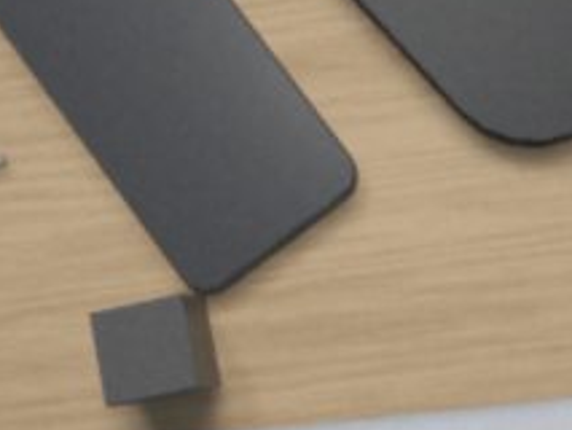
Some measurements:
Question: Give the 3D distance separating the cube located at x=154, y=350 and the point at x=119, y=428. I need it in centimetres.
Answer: 4.5 cm

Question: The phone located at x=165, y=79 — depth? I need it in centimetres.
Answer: 32.1 cm

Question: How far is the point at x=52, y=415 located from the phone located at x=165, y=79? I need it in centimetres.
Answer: 12.2 cm

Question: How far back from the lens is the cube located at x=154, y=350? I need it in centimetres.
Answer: 28.2 cm

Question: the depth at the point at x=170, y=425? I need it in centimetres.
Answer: 30.7 cm

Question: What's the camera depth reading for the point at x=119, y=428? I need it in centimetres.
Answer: 31.0 cm

